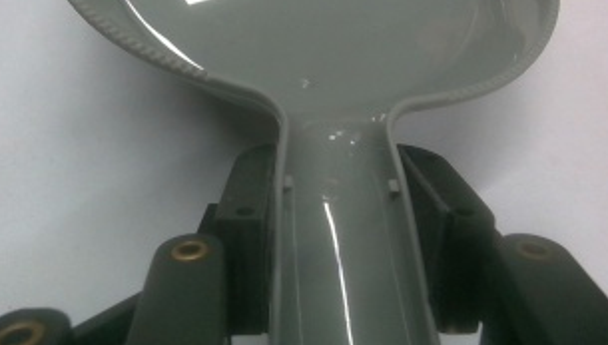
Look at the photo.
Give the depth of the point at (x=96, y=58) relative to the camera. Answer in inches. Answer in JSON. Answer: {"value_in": 6.7}
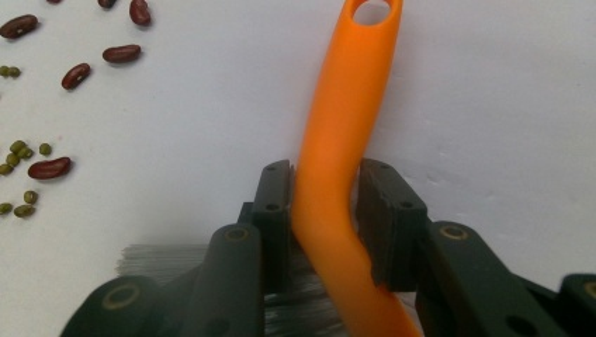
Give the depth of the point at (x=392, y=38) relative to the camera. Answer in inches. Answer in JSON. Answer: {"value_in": 3.8}
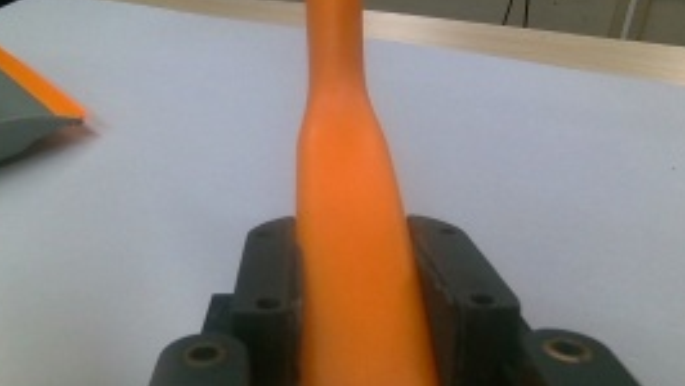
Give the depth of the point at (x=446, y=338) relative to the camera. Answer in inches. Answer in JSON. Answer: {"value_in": 3.2}
